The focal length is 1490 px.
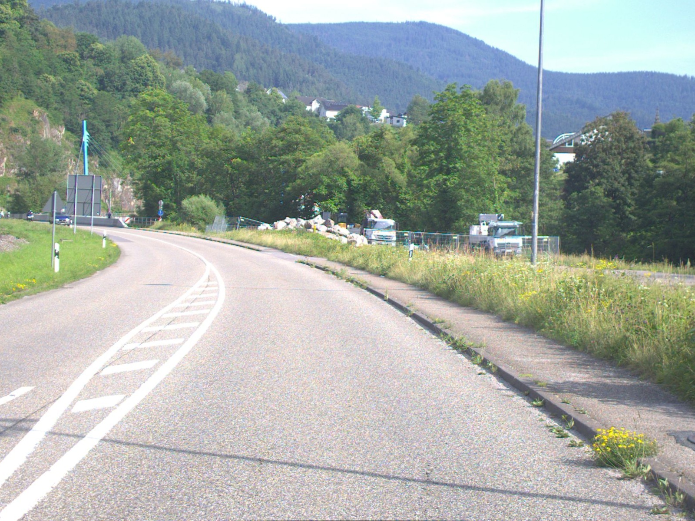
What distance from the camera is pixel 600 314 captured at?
18744 mm

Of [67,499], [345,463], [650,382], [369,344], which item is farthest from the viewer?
[369,344]

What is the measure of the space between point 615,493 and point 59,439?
4.20 metres

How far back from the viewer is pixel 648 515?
8.16 meters

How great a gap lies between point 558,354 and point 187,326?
323 inches

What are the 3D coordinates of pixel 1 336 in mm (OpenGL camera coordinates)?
(-5071, -1102, -21783)

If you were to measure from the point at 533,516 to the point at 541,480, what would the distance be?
118 cm

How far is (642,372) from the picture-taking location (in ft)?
52.0

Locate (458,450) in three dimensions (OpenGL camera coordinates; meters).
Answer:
(0.79, -1.35, -10.67)

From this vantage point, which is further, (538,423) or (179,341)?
(179,341)

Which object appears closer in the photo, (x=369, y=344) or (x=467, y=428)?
(x=467, y=428)

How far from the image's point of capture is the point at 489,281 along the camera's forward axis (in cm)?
3014

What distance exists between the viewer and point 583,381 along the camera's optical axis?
49.4 feet

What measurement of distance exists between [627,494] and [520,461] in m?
1.30

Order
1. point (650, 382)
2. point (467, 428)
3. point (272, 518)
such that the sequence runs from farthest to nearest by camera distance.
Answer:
point (650, 382) → point (467, 428) → point (272, 518)

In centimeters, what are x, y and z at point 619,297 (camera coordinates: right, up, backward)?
(386, -52, -2116)

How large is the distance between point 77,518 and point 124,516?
0.25 meters

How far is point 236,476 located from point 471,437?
262cm

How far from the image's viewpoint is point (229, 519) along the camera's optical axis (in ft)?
26.2

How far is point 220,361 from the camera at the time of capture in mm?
17925

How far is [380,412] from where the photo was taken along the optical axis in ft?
42.4

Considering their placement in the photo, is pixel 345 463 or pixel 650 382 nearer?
pixel 345 463

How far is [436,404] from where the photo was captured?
1346 cm
